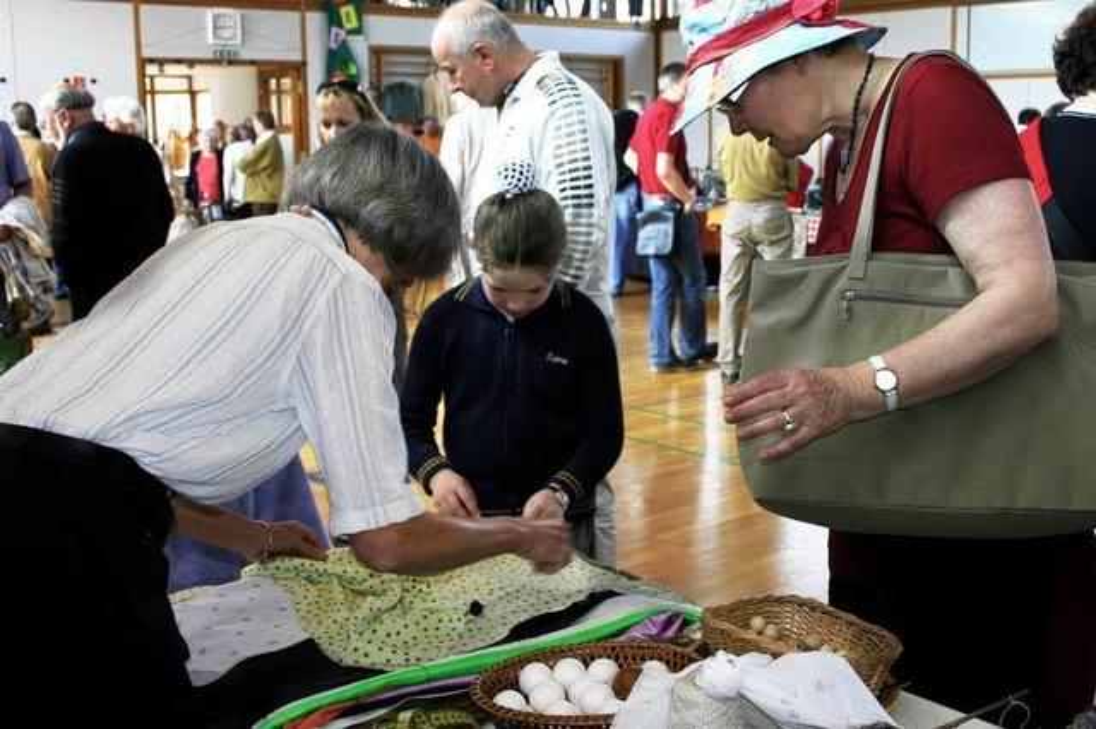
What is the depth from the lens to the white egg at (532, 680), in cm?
157.9
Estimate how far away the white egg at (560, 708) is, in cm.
149.1
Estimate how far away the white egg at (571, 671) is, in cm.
159.3
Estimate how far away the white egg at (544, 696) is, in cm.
152.4
